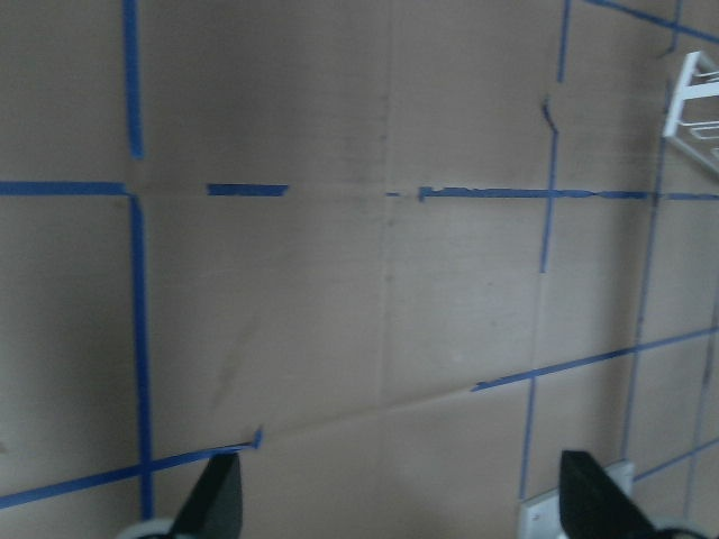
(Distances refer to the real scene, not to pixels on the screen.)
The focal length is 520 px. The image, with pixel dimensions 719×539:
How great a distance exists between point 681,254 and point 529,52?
0.463 m

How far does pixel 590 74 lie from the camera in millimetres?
664

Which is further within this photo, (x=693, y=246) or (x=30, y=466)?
(x=693, y=246)

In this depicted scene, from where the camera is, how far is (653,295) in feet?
2.689

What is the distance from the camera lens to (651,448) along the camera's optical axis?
89.3cm

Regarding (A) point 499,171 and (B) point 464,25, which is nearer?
(B) point 464,25

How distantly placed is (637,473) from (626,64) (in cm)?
66.0

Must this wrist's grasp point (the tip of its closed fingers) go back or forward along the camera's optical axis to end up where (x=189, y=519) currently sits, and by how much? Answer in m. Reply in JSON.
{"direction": "back", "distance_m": 0.049}

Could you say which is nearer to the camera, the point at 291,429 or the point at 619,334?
the point at 291,429

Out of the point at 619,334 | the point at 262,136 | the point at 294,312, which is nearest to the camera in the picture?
the point at 262,136

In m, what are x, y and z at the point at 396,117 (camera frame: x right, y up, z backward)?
(0.032, 0.153, -0.525)

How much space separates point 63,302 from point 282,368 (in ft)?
0.647

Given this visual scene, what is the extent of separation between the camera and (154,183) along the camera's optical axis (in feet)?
1.370

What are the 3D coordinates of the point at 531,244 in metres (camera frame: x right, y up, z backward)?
(0.212, 0.032, -0.657)

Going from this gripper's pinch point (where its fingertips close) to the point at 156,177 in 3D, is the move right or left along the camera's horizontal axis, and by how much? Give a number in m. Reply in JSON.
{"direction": "left", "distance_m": 0.179}

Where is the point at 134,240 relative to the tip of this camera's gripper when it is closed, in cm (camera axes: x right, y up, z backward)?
(-19.6, 8.1, -25.6)

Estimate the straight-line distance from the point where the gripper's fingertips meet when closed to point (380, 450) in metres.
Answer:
0.445

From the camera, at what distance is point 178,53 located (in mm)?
412

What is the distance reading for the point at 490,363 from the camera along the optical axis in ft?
2.136

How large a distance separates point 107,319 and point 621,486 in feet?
2.732

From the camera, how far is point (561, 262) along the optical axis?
0.691 meters

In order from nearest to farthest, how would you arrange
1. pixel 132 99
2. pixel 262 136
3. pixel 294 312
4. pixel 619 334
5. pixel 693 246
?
1. pixel 132 99
2. pixel 262 136
3. pixel 294 312
4. pixel 619 334
5. pixel 693 246

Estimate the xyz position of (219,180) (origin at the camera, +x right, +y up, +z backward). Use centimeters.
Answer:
(-12.3, 7.6, -44.4)

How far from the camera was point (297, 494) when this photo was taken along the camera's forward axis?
0.533 m

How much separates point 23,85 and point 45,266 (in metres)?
0.129

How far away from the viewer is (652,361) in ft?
2.788
